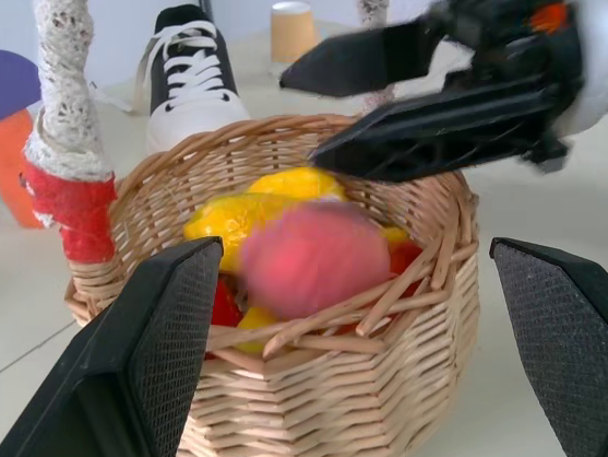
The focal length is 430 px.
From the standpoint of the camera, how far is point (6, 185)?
1.168 feet

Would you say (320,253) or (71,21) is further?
(320,253)

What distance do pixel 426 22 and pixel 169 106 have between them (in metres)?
0.284

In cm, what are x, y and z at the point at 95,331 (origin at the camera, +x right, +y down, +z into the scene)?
(-3.1, 1.6, 6.6)

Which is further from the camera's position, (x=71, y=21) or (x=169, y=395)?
(x=71, y=21)

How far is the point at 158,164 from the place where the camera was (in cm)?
26.2

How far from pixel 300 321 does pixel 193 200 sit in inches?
6.79

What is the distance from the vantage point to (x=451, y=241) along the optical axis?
0.164 meters

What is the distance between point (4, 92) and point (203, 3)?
2.256 feet

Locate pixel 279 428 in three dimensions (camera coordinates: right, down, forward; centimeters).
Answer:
(-0.9, 7.3, 15.8)

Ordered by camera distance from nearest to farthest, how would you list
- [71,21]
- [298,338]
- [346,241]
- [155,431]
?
1. [155,431]
2. [71,21]
3. [298,338]
4. [346,241]

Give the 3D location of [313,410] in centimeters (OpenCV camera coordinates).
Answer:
(0.4, 6.6, 15.6)

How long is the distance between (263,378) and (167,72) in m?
0.375

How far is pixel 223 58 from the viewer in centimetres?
44.9

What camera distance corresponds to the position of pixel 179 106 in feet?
1.310

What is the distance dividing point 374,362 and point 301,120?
181 mm

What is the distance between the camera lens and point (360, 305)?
14.7 centimetres

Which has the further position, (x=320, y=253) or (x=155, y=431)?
(x=320, y=253)

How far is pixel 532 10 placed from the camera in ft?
0.449

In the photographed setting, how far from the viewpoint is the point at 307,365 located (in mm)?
142

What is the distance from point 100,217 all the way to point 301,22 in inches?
20.06

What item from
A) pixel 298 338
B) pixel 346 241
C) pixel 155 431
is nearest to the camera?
pixel 155 431

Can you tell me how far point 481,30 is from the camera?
5.66 inches
